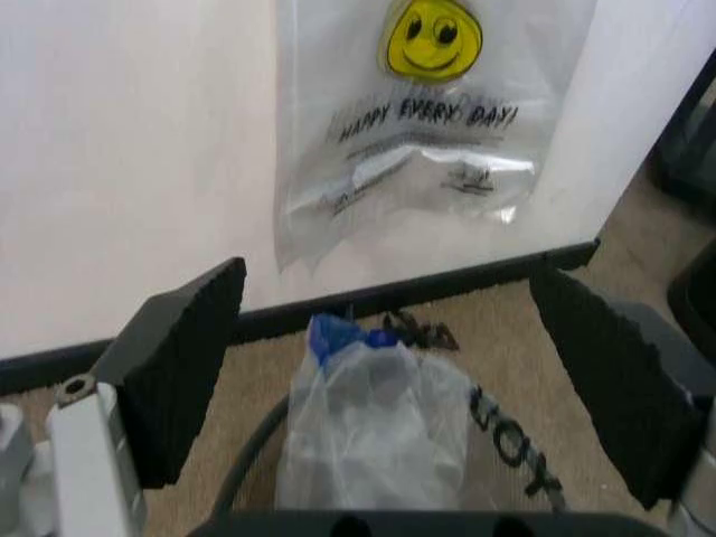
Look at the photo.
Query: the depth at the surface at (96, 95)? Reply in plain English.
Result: Around 317 millimetres.
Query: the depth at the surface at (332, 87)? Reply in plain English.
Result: Around 311 millimetres.
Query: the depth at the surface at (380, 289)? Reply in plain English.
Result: Around 602 millimetres.
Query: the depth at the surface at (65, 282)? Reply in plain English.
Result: Around 409 millimetres.
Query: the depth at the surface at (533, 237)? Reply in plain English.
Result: Around 662 millimetres.
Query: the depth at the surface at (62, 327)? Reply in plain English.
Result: Around 442 millimetres.
